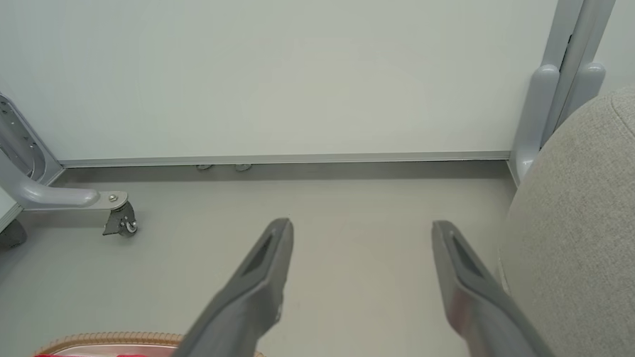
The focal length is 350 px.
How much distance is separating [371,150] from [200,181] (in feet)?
1.27

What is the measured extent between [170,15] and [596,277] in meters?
0.61

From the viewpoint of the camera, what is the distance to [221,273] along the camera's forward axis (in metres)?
0.59

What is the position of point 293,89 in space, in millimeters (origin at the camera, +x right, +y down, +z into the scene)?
(-38, -148, 596)

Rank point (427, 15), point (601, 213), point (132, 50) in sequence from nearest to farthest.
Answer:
point (601, 213)
point (427, 15)
point (132, 50)

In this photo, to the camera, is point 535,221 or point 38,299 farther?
point 38,299

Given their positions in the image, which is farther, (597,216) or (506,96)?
(506,96)

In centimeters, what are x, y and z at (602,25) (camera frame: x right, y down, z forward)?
(39.9, -21.6, 46.0)

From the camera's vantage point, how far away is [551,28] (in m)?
0.47

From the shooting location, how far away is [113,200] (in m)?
0.67

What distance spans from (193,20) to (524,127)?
552 millimetres

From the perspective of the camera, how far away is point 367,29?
0.52 m

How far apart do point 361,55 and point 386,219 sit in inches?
11.08

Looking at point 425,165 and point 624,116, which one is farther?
point 425,165

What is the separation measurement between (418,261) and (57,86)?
0.70 metres

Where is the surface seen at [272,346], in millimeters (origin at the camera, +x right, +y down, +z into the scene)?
(-63, 235, 478)

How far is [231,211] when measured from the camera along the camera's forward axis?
2.302ft

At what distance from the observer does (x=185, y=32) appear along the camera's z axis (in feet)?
1.85

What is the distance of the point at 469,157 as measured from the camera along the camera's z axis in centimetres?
62.5

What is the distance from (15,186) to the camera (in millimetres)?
658

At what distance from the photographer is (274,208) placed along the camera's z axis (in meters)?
0.69

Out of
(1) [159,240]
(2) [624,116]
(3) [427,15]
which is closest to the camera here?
(2) [624,116]

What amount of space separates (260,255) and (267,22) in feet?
1.67
